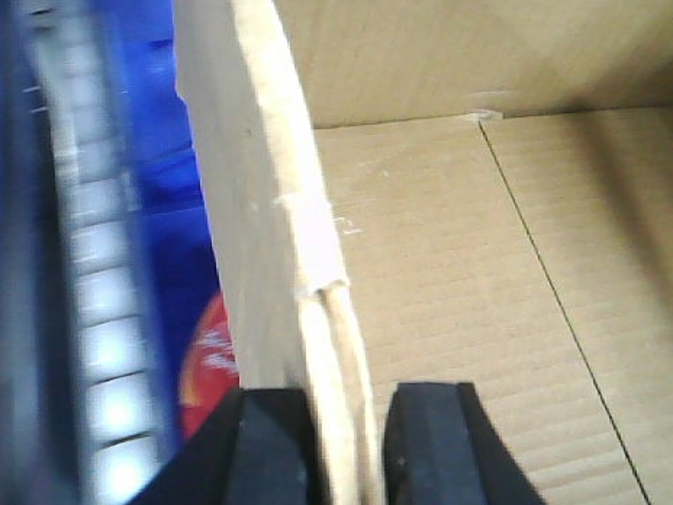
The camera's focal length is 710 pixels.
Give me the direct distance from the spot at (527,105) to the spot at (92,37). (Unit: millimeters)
330 mm

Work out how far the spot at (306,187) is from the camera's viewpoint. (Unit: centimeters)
10.1 cm

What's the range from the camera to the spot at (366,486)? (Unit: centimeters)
9.3 cm

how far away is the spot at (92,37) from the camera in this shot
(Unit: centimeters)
53.1 cm

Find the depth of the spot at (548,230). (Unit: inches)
14.3 in

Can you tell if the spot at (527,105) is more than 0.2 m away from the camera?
yes

